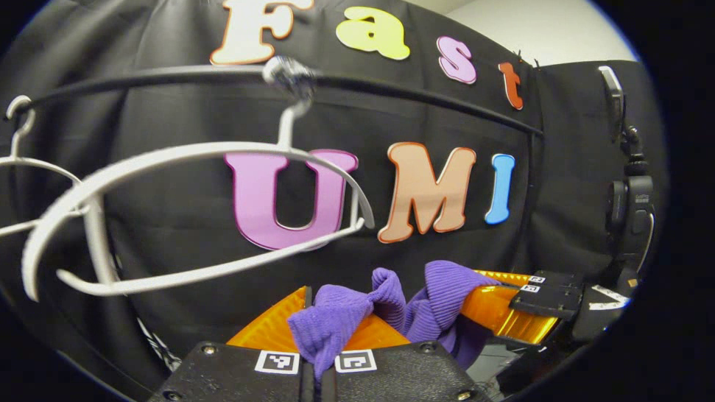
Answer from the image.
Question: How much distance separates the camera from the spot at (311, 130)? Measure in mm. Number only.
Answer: 496

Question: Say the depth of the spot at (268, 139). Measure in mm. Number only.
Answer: 473

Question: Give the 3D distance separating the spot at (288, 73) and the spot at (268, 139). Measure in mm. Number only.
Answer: 350

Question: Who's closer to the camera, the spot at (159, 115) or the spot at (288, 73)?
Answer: spot at (288, 73)

